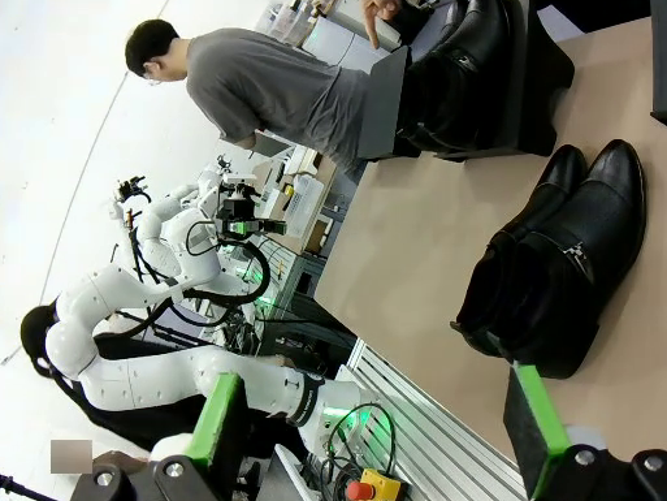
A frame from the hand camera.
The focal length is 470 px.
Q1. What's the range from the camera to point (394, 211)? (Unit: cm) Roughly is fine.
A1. 99

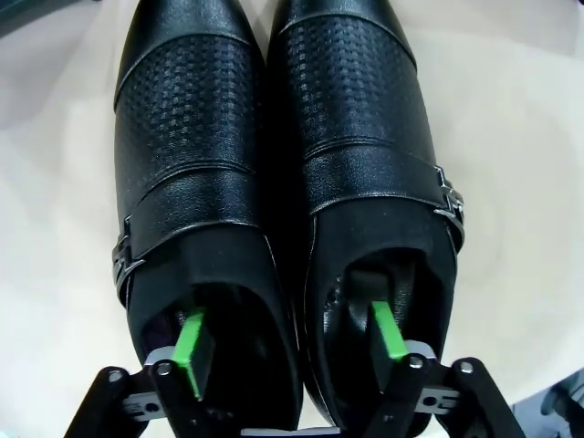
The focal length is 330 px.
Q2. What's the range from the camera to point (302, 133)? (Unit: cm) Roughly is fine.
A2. 12

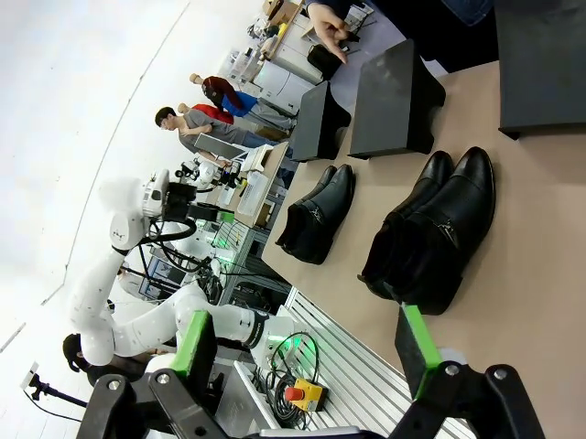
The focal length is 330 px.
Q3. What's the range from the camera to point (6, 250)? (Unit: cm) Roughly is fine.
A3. 301

